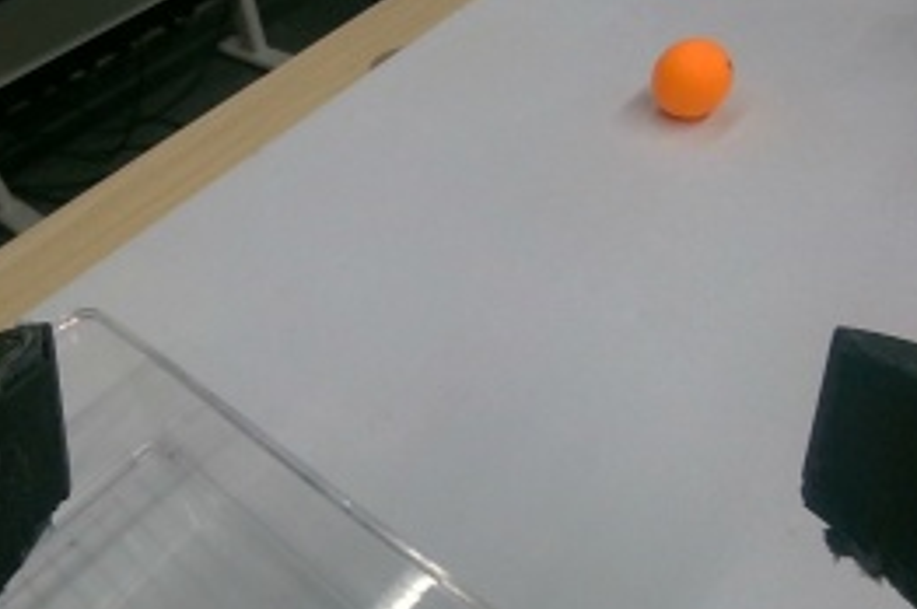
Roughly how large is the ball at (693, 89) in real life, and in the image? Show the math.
Actual size ≈ 4.4 cm
Edge pixels: (693, 36), (693, 120)
Apparent size = 120 - 36 = 84 px
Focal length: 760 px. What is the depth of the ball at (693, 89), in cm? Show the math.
Distance from the camera = focal length · actual size / apparent size = 760 · 4.4 / 84 = 39.8 cm
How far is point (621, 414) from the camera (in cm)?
29.3
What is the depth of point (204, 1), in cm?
223.8
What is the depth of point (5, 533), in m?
0.075
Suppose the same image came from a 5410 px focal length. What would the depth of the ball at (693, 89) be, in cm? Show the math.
Distance from the camera = focal length · actual size / apparent size = 5410 · 4.4 / 84 = 283.4 cm
